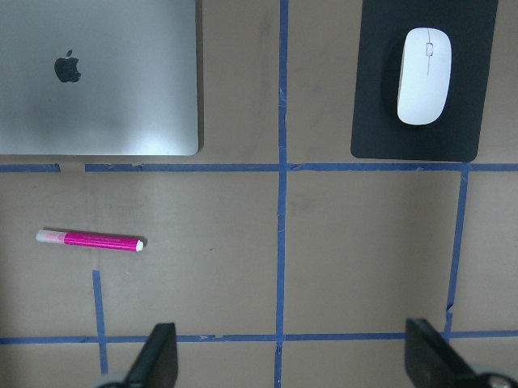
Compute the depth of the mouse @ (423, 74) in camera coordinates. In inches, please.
17.5

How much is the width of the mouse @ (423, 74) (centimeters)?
6.1

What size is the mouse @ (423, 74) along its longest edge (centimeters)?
11.3

